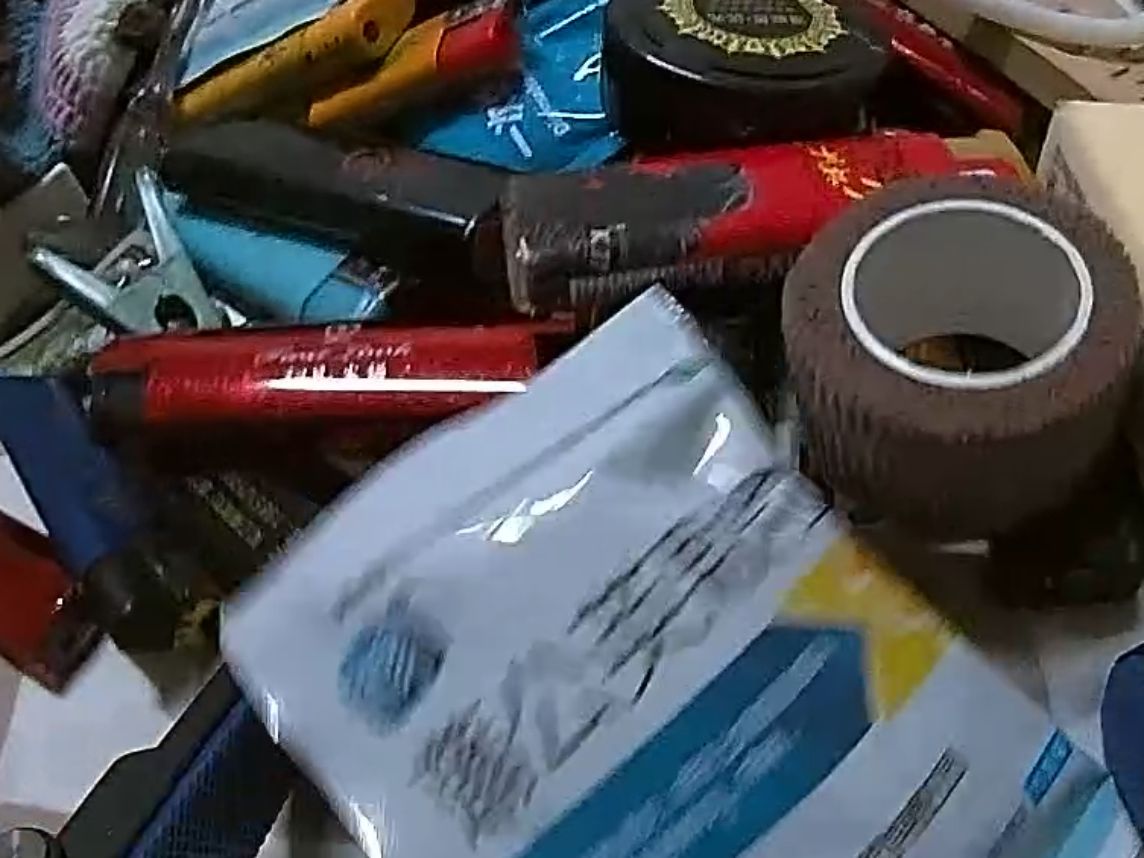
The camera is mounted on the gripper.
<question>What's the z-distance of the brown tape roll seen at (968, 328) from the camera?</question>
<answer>It's roughly 11.8 centimeters from the lens.</answer>
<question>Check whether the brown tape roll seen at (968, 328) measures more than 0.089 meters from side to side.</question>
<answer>nope</answer>
